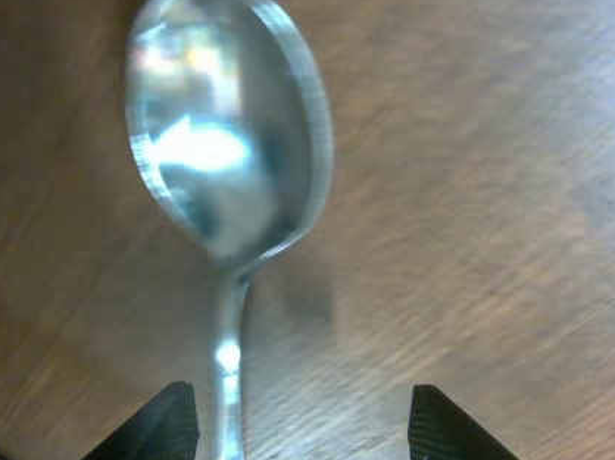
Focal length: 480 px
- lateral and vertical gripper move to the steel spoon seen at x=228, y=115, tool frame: left: 16 mm and up: 50 mm
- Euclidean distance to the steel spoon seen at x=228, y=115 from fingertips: 64 mm
